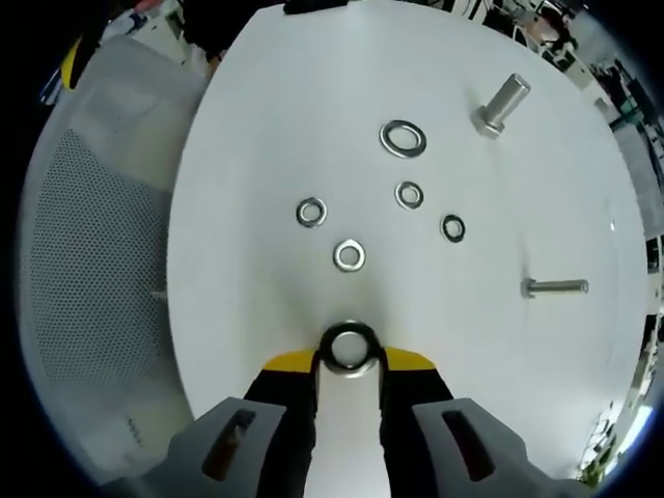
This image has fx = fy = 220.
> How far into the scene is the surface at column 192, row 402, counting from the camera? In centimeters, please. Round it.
11 centimeters.
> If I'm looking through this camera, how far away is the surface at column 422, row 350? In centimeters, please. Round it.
12 centimeters.
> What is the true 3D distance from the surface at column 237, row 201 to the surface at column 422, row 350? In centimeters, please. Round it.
15 centimeters.
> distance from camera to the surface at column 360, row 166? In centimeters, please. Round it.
14 centimeters.
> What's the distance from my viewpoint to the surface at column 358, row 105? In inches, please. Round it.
6 inches.
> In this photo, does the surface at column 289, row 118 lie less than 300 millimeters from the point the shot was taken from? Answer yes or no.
Yes.
